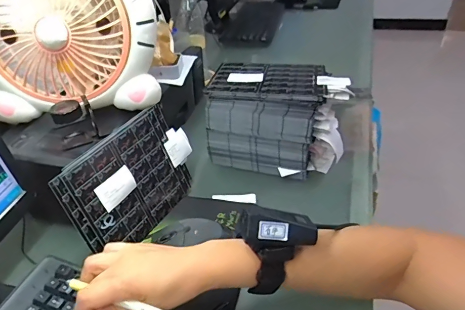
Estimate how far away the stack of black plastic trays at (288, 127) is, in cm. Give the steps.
Edge pixels: (205, 94), (354, 94)
Physical span ≈ 25.6 cm
Apparent span = 354 - 205 = 149 px
Focal length ≈ 370 px
Distance from the camera = focal length · physical span / apparent span = 370 · 25.6 / 149 = 63.6 cm
